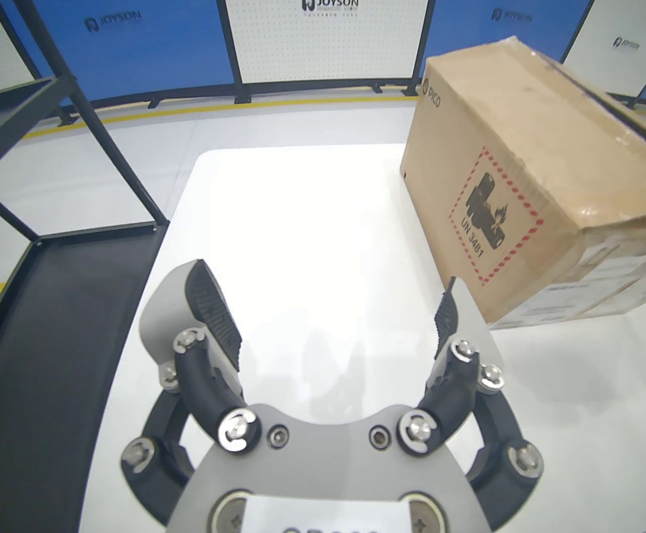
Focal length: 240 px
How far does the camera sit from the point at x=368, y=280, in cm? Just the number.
30.0
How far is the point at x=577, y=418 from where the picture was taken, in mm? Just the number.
206
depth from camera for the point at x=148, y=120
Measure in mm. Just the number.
1843
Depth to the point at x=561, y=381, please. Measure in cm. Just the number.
22.5
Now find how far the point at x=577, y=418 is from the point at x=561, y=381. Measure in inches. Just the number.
1.4
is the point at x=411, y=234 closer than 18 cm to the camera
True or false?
false
